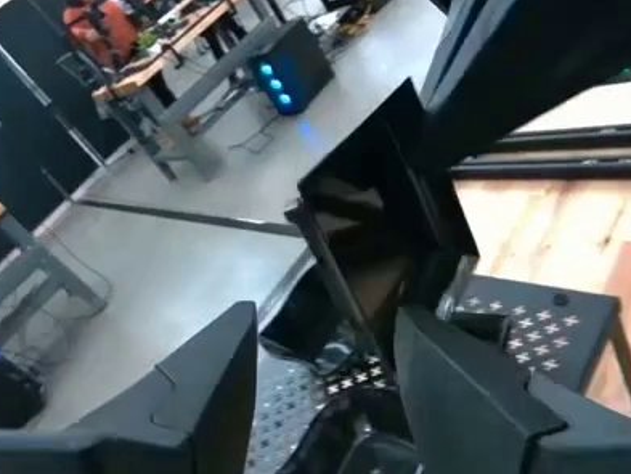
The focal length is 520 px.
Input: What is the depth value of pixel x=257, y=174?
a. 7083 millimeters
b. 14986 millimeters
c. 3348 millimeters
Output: c
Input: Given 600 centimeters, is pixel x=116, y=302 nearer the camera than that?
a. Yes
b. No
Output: a
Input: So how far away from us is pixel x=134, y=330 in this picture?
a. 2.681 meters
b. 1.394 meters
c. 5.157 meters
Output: a
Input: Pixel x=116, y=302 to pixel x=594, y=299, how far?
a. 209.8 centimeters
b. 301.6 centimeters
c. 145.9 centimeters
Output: b
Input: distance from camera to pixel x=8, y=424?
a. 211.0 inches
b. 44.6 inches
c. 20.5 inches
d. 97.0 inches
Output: d
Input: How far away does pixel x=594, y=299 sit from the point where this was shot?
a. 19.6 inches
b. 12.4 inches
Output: b
